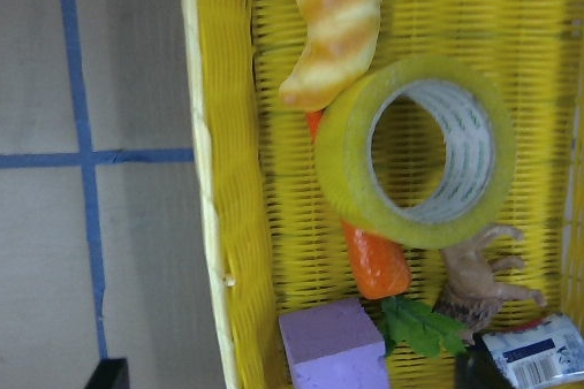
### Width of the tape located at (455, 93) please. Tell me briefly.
The tape located at (455, 93) has a width of 115 millimeters.

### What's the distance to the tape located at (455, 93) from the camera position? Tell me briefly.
The camera sees the tape located at (455, 93) at a depth of 312 millimeters.

